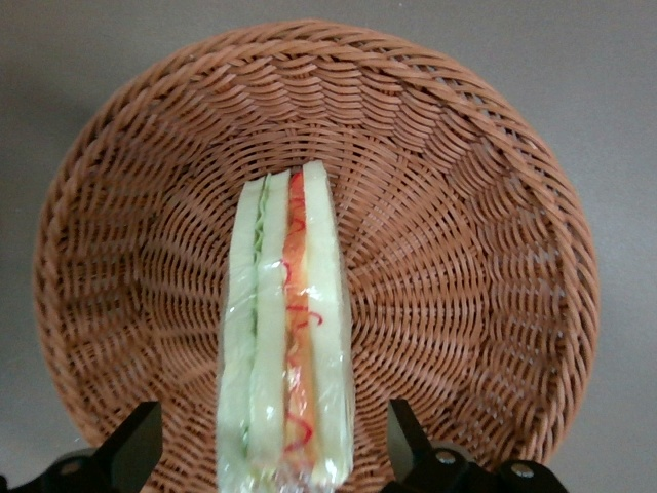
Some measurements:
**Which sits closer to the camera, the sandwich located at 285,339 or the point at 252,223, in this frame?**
the sandwich located at 285,339

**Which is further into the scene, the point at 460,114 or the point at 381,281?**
the point at 381,281

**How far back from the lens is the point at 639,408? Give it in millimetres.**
254 millimeters

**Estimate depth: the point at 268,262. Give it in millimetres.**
174 millimeters

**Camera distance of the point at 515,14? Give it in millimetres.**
220 millimeters

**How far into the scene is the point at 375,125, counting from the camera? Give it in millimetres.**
211 millimeters

